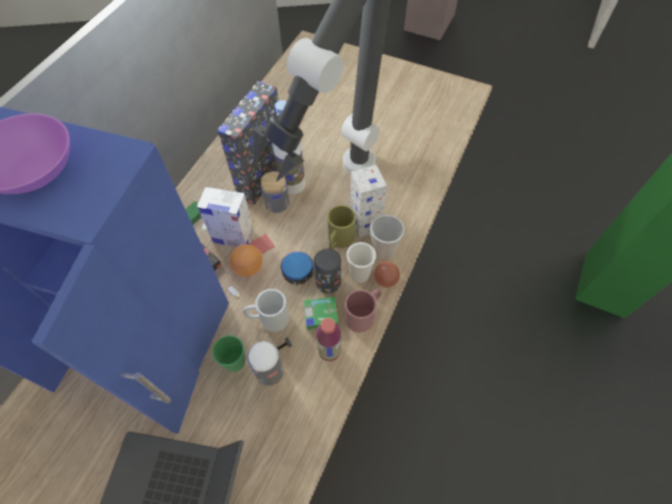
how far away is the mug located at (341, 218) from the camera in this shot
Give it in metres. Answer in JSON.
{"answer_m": 1.31}
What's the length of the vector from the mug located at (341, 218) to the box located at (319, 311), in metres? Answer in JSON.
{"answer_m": 0.27}
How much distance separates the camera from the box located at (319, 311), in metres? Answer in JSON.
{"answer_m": 1.18}
